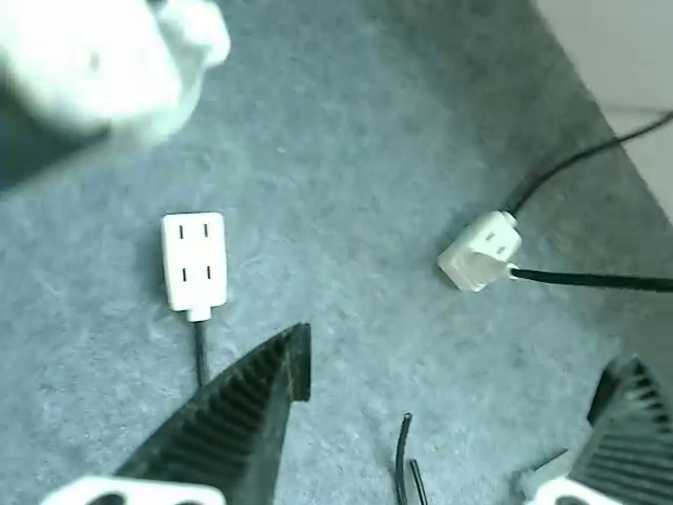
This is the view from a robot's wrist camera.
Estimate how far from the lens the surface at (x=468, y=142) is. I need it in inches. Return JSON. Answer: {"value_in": 12.3}
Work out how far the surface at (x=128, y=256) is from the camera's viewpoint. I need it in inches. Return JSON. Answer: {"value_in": 9.8}
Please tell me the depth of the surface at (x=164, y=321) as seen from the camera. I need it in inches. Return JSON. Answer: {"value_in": 10.0}
